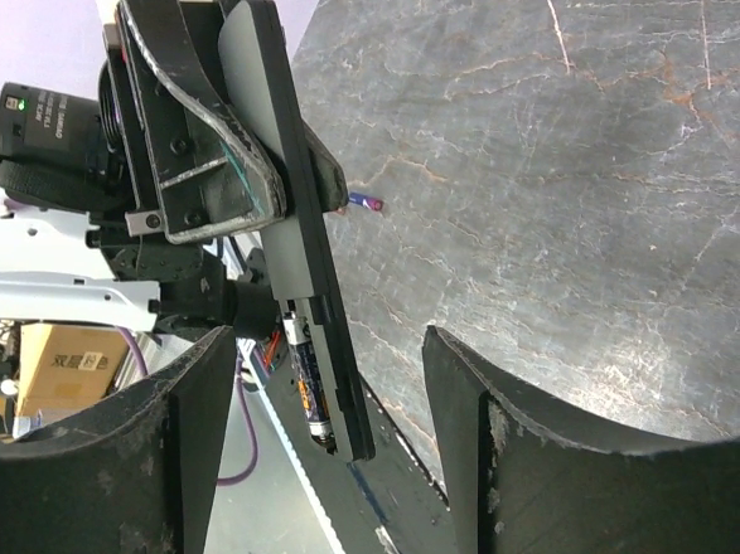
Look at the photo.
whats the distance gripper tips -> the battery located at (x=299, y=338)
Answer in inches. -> 0.7 in.
